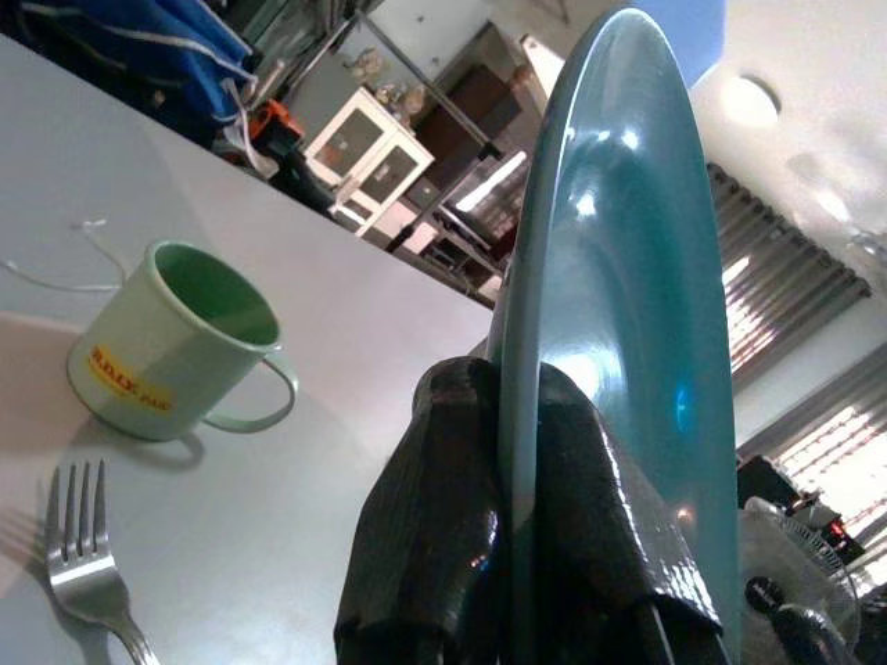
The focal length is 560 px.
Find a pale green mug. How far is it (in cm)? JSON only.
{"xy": [175, 348], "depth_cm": 27.1}
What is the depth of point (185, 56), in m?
0.717
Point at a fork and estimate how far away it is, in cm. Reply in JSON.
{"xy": [90, 563], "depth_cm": 22.2}
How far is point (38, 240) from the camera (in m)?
0.336
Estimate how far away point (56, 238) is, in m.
0.351
